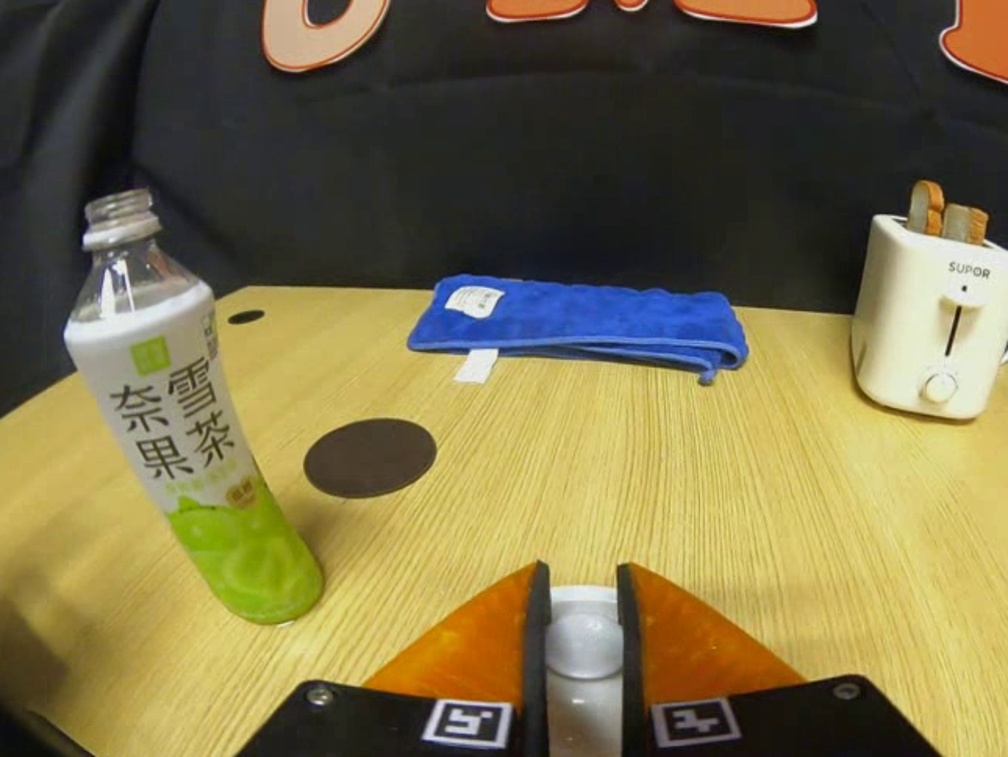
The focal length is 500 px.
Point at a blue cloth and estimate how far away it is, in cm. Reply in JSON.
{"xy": [572, 326], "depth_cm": 50.7}
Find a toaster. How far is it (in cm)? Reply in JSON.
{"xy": [936, 315], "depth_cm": 33.3}
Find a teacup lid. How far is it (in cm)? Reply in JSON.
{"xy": [583, 645], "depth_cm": 10.6}
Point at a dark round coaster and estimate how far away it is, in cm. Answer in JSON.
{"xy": [368, 457], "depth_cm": 31.7}
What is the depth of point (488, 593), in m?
0.121
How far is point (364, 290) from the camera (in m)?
0.720
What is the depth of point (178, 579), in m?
0.181
